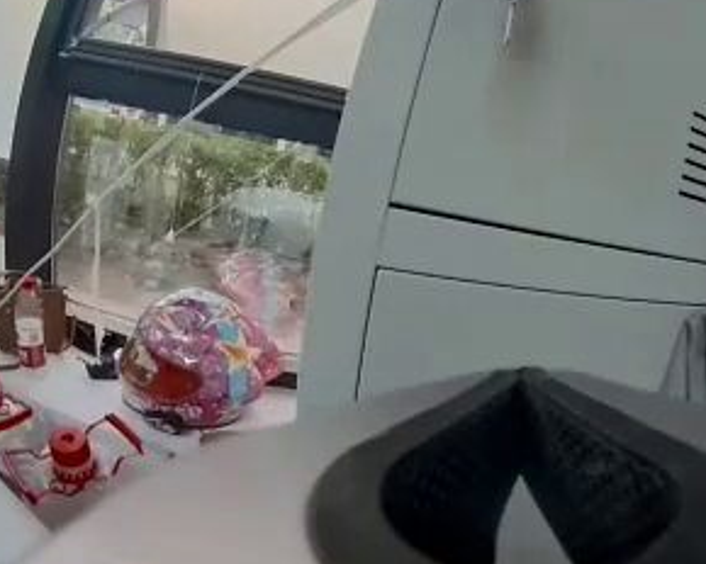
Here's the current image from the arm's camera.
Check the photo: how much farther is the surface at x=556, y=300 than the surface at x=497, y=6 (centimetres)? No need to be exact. 4 centimeters
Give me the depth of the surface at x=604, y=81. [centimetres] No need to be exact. 15 centimeters
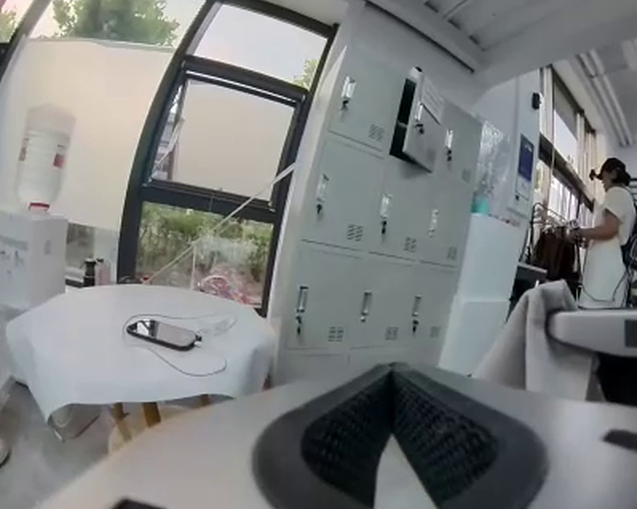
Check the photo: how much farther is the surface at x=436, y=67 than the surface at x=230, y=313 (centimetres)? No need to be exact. 76 centimeters
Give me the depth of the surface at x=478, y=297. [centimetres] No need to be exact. 119 centimeters
